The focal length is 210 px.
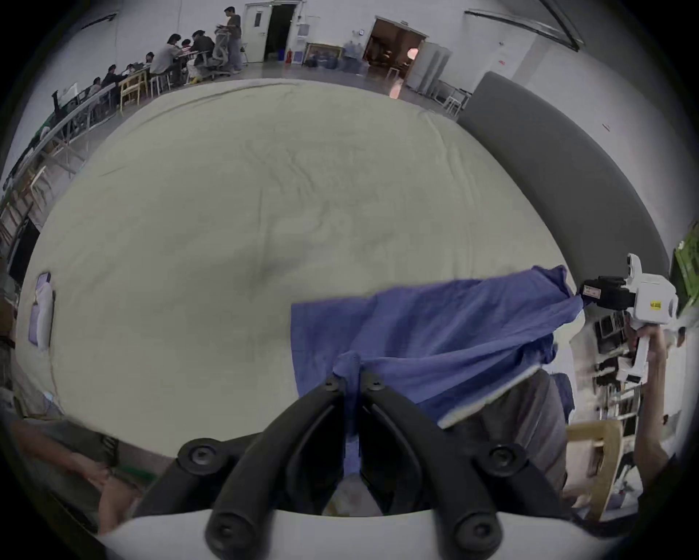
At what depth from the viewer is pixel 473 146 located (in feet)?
2.716

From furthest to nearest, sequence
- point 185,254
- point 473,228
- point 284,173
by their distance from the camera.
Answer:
point 473,228 → point 284,173 → point 185,254

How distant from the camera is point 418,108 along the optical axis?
0.932 m

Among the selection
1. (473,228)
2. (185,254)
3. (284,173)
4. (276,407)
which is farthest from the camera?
(473,228)

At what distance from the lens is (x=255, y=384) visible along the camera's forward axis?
19.4 cm

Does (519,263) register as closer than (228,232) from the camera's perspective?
No

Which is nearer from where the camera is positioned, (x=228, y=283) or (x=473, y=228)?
(x=228, y=283)

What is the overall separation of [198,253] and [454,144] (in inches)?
39.97

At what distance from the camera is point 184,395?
161 mm

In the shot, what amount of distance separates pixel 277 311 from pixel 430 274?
23.8 cm

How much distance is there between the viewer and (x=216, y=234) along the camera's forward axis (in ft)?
0.851

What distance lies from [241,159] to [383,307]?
0.397 meters

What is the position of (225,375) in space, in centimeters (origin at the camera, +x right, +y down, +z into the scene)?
(-13.8, 10.5, 18.8)

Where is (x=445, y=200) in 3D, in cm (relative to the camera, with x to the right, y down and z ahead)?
(22.9, -19.3, 44.2)

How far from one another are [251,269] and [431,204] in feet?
1.263

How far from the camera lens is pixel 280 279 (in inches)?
10.06

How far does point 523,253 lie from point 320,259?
57.4cm

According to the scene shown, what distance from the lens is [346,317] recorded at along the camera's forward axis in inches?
9.67

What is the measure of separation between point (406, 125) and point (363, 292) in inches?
30.42

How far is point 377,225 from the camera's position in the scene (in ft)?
1.120

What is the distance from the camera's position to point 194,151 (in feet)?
1.082

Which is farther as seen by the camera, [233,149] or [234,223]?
[233,149]

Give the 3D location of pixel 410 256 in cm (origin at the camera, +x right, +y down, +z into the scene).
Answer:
(9.9, -4.0, 32.7)
